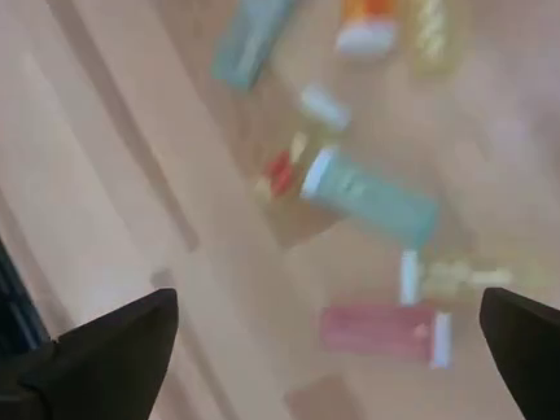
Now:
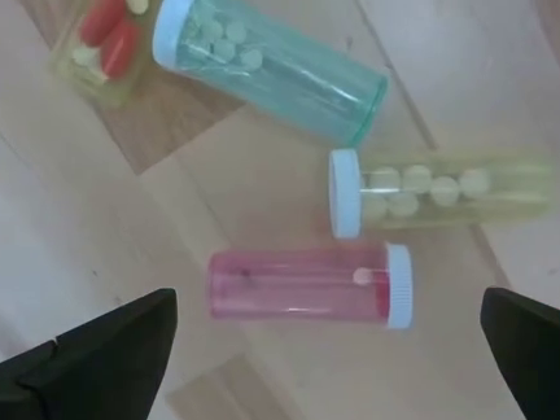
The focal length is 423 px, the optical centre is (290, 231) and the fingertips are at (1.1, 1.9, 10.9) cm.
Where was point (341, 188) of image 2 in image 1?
[406, 274]
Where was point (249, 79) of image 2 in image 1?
[354, 202]
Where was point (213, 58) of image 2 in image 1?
[335, 190]
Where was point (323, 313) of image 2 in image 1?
[391, 352]
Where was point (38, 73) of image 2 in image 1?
[236, 188]
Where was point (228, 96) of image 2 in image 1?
[341, 207]
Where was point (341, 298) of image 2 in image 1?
[403, 344]
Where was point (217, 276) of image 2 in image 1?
[324, 320]
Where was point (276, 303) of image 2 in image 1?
[362, 343]
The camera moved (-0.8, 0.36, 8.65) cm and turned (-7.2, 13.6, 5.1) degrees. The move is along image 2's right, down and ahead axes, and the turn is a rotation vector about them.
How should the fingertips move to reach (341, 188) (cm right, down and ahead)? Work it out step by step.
Same point in image 1: (406, 274)
Lens distortion: small
With the camera's turn undone = (406, 274) rotated by (7.2, -13.6, -5.1) degrees = (303, 214)
Parallax in x = 303 − 341 = -38 px
Pixels from centre = 303 − 290 = 13 px
Depth = (focal length × move right − pixels from centre × move ahead) ÷ parallax = (423 × (-0.8) − 13 × 8.65) ÷ (-38) = (-338.4 − 112.45) ÷ (-38) = -450.85 ÷ (-38) = 11.9 cm
Right of the camera = (x − centre x) × depth ÷ focal length = (341 − 290) × 11.9 ÷ 423 = 1.4 cm
Down from the camera = (y − centre y) × depth ÷ focal length = (188 − 231) × 11.9 ÷ 423 = -1.2 cm
From the fingertips = (right, down, depth) − fingertips = (1.4, -1.2, 11.9) − (1.1, 1.9, 10.9) = (0.3, -3.1, 1.0) cm
Between the fingers? no
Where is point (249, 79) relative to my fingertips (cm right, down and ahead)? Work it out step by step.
Same point in image 1: (354, 202)
Lens distortion: small
With the camera's turn undone = (354, 202) rotated by (7.2, -13.6, -5.1) degrees = (248, 147)
Parallax in y = 147 − 79 = 68 px
Pixels from centre = 147 − 231 = -84 px
Depth = (focal length × move down − pixels from centre × move ahead) ÷ parallax = (423 × 0.36 − (-84) × 8.65) ÷ 68 = (152.28 − (-726.6)) ÷ 68 = 878.88 ÷ 68 = 12.9 cm
Right of the camera = (x − centre x) × depth ÷ focal length = (249 − 290) × 12.9 ÷ 423 = -1.3 cm
Down from the camera = (y − centre y) × depth ÷ focal length = (79 − 231) × 12.9 ÷ 423 = -4.6 cm
From the fingertips = (right, down, depth) − fingertips = (-1.3, -4.6, 12.9) − (1.1, 1.9, 10.9) = (-2.4, -6.5, 2.0) cm
Between the fingers? no
